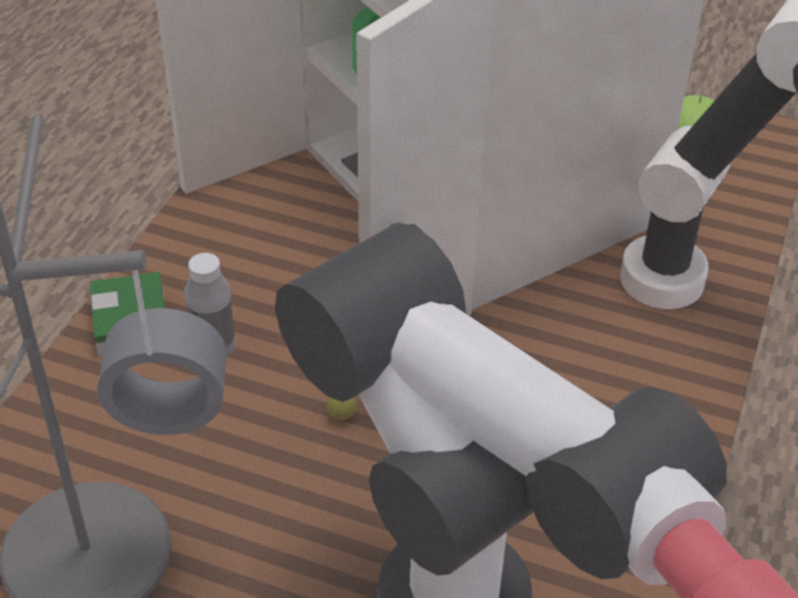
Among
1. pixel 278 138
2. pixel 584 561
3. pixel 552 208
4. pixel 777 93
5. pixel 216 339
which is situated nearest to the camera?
pixel 584 561

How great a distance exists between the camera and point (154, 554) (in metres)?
1.151

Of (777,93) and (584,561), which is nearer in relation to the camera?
(584,561)

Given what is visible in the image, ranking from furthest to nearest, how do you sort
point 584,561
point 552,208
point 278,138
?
1. point 278,138
2. point 552,208
3. point 584,561

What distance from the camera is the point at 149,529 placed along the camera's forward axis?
117.0 centimetres

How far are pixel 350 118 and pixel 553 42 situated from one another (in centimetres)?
44.0

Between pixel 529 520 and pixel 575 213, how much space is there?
0.367m

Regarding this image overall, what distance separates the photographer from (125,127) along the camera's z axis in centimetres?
298.0

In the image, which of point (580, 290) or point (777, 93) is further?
point (580, 290)

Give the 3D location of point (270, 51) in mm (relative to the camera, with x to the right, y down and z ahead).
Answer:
(-147, -284, 1475)

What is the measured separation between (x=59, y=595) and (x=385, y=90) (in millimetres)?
518

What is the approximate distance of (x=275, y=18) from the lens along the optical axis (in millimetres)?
1450

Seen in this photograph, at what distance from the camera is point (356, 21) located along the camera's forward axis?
1.447 metres

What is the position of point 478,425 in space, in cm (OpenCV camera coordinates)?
(5.9, 9.3, 95.0)

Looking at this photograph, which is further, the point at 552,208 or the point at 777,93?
the point at 552,208

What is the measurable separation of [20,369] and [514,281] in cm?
132.7

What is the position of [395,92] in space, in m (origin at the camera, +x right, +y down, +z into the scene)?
(-0.003, -0.172, 1.069)

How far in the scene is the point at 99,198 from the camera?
279.3cm

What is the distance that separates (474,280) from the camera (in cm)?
137.1

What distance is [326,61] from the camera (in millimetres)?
1474

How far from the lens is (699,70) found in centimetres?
318.0

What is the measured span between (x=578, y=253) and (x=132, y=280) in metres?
0.494

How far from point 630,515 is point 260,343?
566 mm
